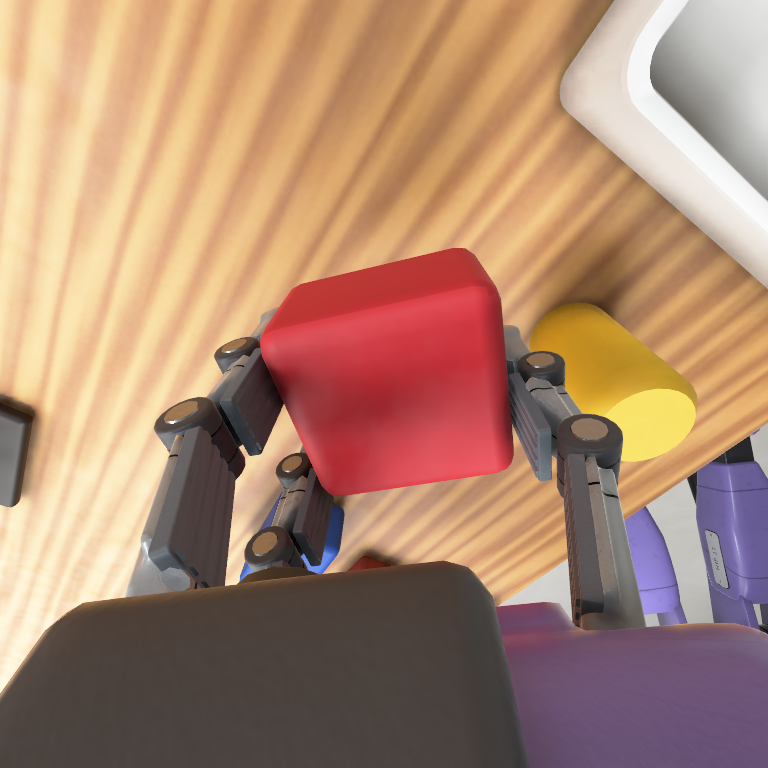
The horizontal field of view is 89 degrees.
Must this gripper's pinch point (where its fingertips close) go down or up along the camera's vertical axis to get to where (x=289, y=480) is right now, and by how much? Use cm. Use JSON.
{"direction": "down", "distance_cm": 3.5}

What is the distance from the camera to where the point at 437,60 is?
0.190 meters

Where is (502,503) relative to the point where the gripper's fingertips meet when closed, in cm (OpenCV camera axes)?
(10.0, 10.6, 20.0)

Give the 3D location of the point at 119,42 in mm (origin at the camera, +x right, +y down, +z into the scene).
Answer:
(-128, -165, 189)

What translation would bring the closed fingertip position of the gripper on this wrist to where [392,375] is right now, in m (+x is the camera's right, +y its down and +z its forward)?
(-0.005, -0.004, -0.040)

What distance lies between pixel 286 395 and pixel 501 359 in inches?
2.57

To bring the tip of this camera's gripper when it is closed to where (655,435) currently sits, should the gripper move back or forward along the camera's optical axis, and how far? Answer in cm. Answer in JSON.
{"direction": "forward", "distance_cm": 3.5}

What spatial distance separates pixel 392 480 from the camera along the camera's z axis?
0.137 m

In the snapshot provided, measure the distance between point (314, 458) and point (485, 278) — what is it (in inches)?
3.13

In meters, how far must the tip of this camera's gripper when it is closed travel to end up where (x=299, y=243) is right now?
0.134

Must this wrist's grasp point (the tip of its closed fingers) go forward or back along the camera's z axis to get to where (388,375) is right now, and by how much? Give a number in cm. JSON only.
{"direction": "back", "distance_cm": 4.0}

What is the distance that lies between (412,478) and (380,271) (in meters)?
0.072

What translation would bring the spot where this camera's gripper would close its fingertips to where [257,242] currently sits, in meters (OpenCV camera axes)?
(-0.084, -0.088, 0.083)

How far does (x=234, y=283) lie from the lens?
0.825 feet

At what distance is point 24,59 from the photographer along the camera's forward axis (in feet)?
0.635

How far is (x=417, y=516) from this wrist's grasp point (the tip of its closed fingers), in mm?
246

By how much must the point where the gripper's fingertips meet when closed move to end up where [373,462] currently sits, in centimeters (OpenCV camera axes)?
(-1.1, 2.5, -2.1)

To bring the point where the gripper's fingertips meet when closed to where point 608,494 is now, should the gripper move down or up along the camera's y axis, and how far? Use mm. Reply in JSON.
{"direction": "down", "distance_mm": 23}

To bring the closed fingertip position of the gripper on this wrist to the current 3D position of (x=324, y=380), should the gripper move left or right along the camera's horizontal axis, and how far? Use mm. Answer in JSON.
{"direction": "left", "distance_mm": 25}

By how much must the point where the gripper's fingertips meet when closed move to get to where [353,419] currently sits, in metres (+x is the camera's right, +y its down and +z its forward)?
(-0.017, 0.009, -0.031)
